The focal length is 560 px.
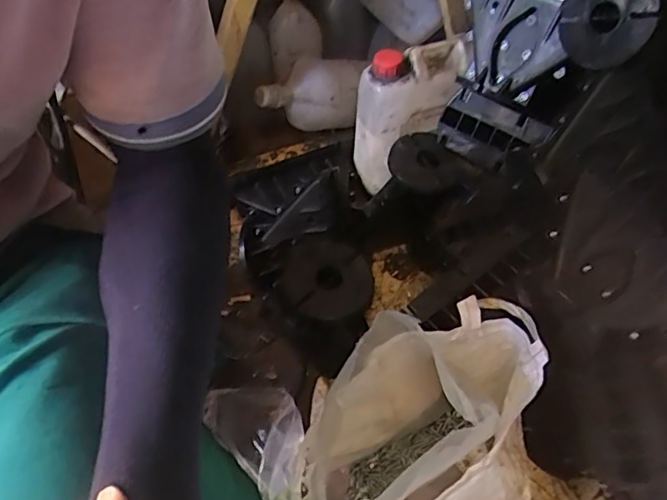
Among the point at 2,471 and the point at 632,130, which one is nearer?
the point at 2,471

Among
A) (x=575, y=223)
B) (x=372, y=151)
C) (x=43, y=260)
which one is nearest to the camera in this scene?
(x=43, y=260)

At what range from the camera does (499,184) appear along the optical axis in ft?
2.700

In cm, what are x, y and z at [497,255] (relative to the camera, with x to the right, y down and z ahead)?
(22.2, 0.7, 76.7)

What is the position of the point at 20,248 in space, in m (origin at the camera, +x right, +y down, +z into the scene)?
(-0.232, -0.001, 0.404)

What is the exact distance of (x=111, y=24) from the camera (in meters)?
0.271

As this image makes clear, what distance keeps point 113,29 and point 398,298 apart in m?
0.685

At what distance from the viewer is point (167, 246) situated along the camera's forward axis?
0.306 meters

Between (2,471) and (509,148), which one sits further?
(509,148)

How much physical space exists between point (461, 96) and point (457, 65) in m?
0.073

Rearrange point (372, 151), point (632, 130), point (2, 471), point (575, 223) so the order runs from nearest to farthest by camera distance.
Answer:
point (2, 471)
point (575, 223)
point (632, 130)
point (372, 151)

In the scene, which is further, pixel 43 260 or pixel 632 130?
pixel 632 130

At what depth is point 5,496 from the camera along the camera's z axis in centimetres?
26.6

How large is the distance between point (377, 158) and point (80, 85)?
671 millimetres

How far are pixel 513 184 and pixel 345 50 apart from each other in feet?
1.432

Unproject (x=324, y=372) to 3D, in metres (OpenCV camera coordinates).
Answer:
(-0.013, 0.167, 0.761)

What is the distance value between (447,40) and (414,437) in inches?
24.73

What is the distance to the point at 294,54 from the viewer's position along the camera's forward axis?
95.0cm

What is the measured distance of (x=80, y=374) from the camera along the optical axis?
321mm

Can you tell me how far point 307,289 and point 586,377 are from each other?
32.9cm

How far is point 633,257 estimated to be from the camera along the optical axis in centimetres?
69.4

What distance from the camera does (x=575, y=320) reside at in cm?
63.8

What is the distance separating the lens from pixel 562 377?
2.113ft
